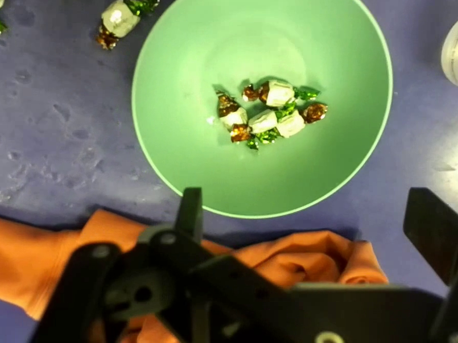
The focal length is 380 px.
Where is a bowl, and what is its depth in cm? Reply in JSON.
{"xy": [260, 57], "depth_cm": 29.5}
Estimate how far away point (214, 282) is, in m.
0.089
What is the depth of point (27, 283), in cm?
32.8
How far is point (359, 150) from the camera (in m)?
0.275
